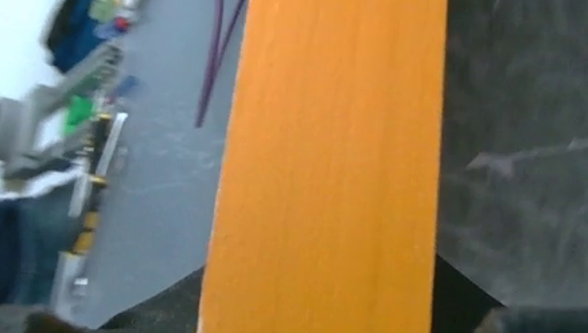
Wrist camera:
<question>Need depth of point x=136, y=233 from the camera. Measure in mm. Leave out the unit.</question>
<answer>677</answer>
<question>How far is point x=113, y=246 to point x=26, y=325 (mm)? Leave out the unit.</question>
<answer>715</answer>
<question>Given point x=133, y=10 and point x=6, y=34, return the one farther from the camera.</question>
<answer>point x=6, y=34</answer>
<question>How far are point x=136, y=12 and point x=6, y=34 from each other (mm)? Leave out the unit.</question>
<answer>1760</answer>
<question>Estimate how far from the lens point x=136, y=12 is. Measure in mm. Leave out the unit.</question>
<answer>872</answer>
